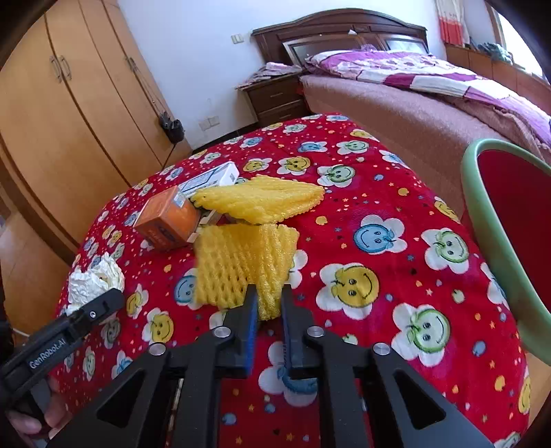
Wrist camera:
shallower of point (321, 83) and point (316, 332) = Point (316, 332).
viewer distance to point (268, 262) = 12.8cm.
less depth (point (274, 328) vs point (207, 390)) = Point (207, 390).
